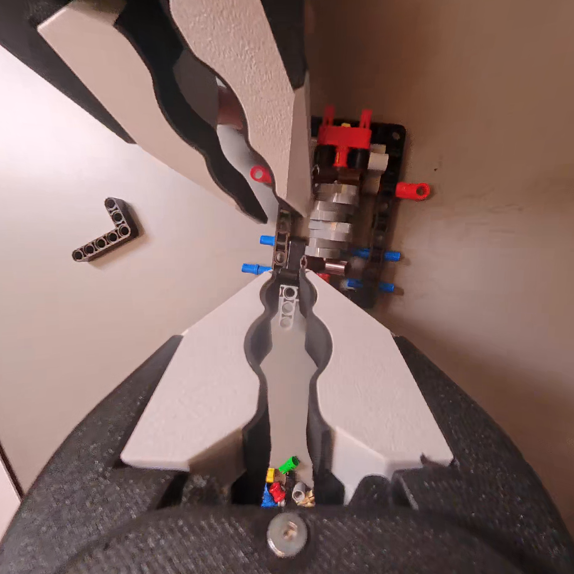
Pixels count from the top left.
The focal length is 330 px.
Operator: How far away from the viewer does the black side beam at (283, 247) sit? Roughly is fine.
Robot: 7in
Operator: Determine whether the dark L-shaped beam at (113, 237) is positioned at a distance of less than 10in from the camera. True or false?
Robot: True
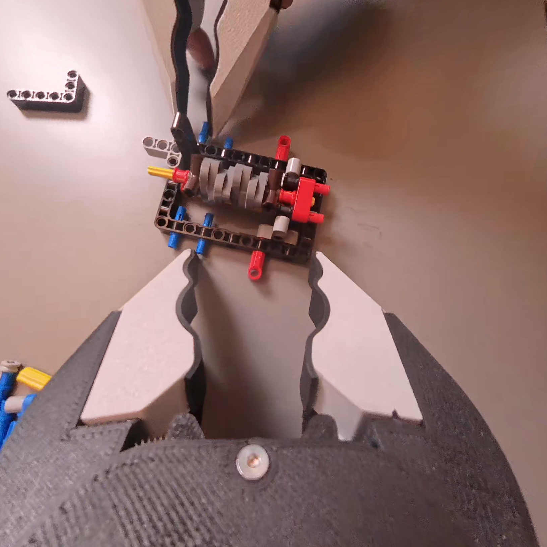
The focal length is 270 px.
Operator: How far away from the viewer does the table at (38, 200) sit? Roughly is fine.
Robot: 6in
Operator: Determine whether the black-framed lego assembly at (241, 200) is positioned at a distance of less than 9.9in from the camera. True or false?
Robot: True
